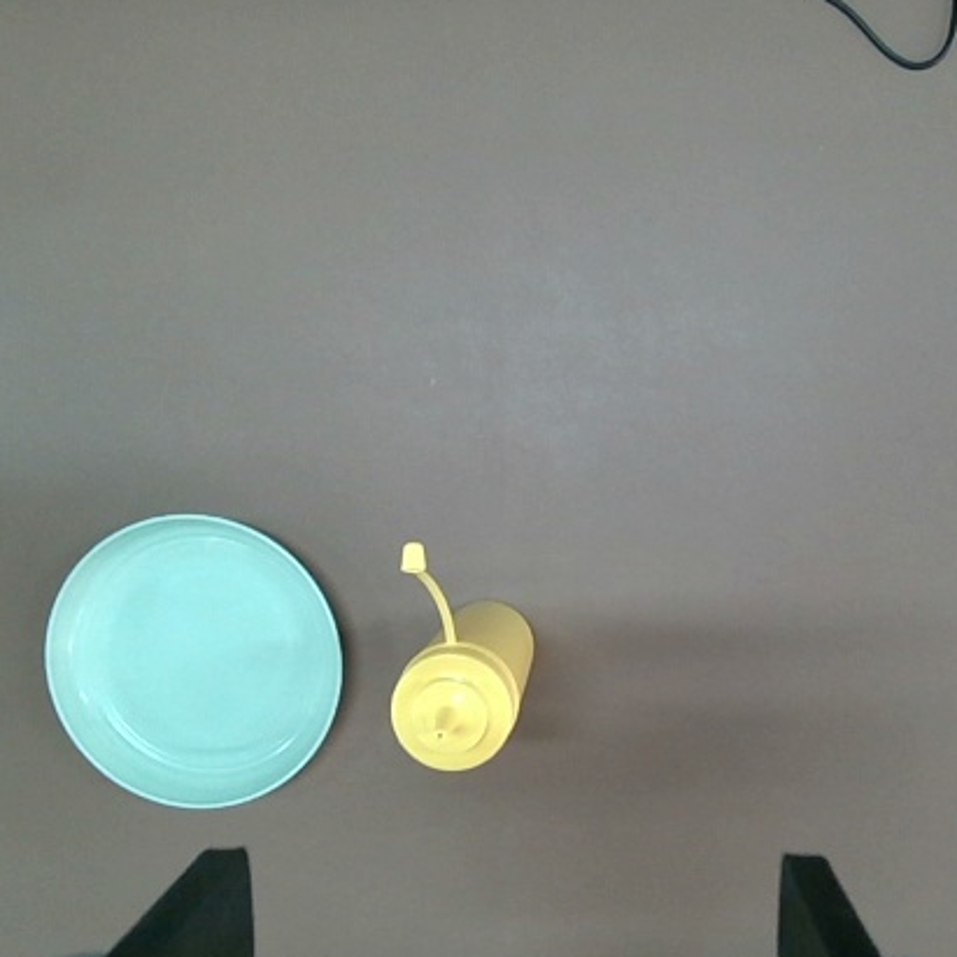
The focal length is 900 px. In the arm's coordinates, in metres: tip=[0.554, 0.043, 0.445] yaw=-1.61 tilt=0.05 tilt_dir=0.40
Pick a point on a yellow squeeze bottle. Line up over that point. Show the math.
Yellow squeeze bottle: at (455, 702)
Going straight down, the gripper lands at: (575, 591)
Error right in the picture ~ -0.055 m
Error up in the picture ~ -0.033 m
Picture right, in the arm's axes = (cos(yaw), sin(yaw)) = (cos(-1.61), sin(-1.61)) = (-0.039, -0.999)
Picture up, in the arm's axes = (-sin(yaw), cos(yaw)) = (0.999, -0.039)
Move = error right * picture right + error up * picture up = -0.055 * (-0.039, -0.999) + (-0.033) * (0.999, -0.039) = (-0.031, 0.056) m
Goal = tip + move = (0.554, 0.043) + (-0.031, 0.056) = (0.523, 0.099) m
Length of the move = sqrt((-0.031)**2 + 0.056**2) = 0.064 m
Lined up before moving (within 0.02 m)? 0.064 >= 0.02, so no
